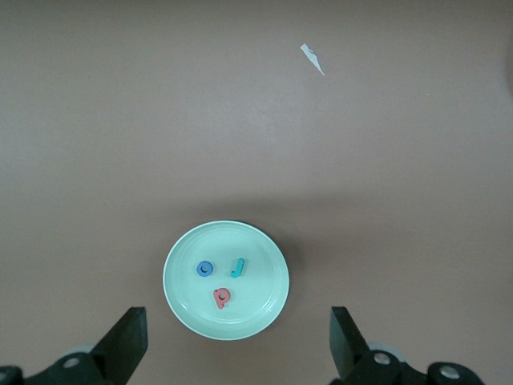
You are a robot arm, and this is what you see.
(1) move needed by the fingertips to reach the white scrap, gripper frame
Solution: right: 84 millimeters; up: 248 millimeters; forward: 319 millimeters
(2) What's the spacing between the jaw tips and the green plate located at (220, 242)?
Solution: 337 millimeters
